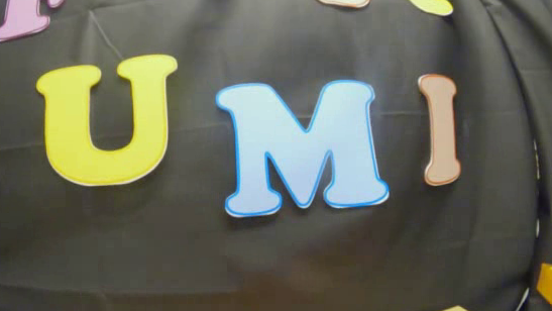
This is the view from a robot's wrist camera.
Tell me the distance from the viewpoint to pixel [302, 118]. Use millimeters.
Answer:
Maybe 430 millimeters.
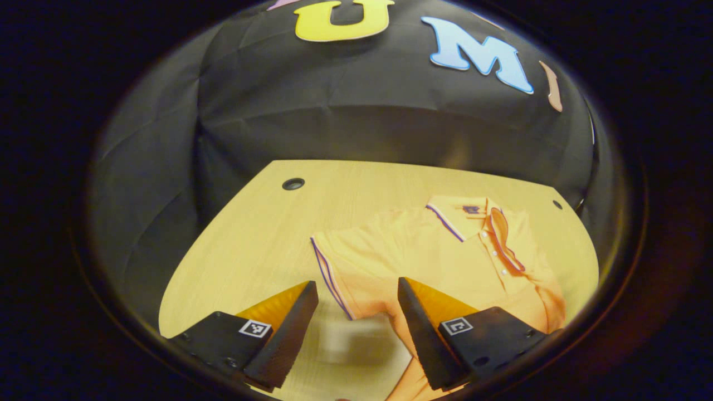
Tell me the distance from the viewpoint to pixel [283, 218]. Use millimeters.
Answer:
Maybe 274 millimeters.
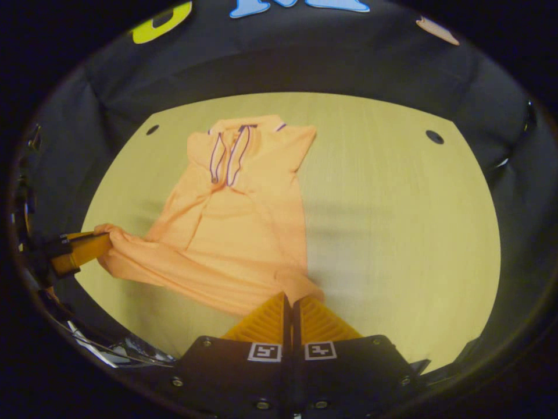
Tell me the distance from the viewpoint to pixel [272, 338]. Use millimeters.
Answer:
Maybe 78 millimeters.
